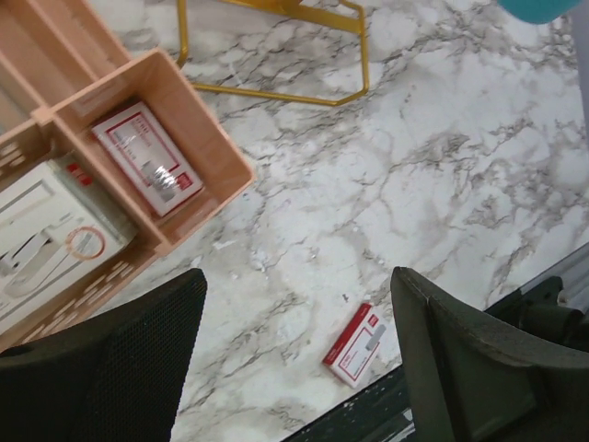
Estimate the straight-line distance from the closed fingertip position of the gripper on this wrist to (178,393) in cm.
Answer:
5.5

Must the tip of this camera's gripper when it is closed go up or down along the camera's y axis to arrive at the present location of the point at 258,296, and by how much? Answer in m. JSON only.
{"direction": "down", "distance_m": 0.041}

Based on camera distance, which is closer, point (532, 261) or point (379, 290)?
point (379, 290)

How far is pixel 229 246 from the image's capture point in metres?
0.316

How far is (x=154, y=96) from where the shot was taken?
0.243 meters

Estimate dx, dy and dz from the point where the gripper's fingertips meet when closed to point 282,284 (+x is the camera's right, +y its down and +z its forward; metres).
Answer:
(-0.010, 0.034, 0.189)

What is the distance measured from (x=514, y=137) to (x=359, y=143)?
0.263m

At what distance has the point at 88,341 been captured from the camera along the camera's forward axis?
8.1 centimetres

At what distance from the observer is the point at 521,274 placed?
0.511 metres

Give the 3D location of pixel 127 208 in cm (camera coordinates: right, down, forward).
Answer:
(-8.4, -0.6, 20.5)

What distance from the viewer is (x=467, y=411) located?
0.249 ft

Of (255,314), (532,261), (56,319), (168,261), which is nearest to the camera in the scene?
(56,319)

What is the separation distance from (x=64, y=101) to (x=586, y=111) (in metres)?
0.745

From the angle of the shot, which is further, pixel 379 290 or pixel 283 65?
pixel 379 290

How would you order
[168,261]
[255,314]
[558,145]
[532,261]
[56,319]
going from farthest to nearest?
[558,145] → [532,261] → [255,314] → [168,261] → [56,319]

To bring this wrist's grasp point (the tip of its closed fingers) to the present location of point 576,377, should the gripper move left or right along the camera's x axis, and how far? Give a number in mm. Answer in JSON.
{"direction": "right", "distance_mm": 32}

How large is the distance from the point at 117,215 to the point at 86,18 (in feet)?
0.429

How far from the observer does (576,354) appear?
6.7 centimetres

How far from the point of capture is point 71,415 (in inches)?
2.70

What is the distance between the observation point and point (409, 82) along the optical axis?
413 mm

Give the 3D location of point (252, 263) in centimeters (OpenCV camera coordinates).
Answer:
(-3.3, 3.5, 32.5)

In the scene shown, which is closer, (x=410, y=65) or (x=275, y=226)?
(x=275, y=226)

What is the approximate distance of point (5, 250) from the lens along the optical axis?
0.618ft

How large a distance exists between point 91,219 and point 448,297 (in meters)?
0.168

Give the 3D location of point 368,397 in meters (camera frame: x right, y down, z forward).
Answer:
(0.073, 0.172, 0.383)

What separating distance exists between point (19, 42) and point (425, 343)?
279 millimetres

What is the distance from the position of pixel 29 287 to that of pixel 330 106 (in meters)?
0.270
